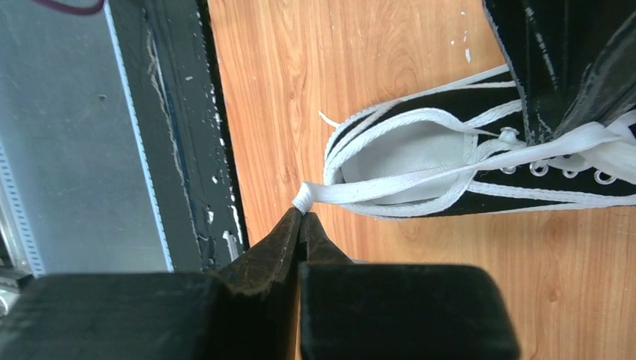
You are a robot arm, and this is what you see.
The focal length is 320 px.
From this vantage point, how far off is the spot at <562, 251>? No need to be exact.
~0.21m
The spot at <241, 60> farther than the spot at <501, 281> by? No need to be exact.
~0.05m
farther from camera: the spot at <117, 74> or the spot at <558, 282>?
the spot at <117, 74>
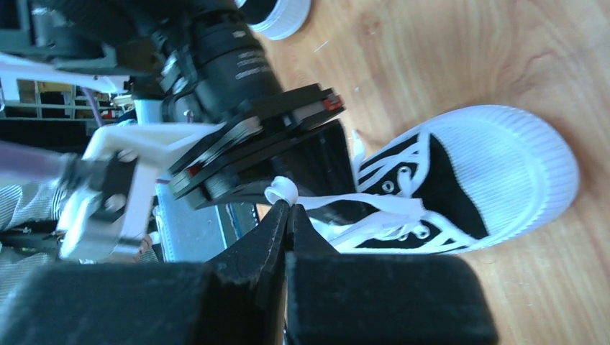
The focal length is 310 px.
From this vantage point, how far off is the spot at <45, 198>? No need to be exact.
~0.88m
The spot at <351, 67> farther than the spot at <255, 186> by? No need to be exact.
~0.14m
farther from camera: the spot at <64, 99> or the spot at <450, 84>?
the spot at <64, 99>
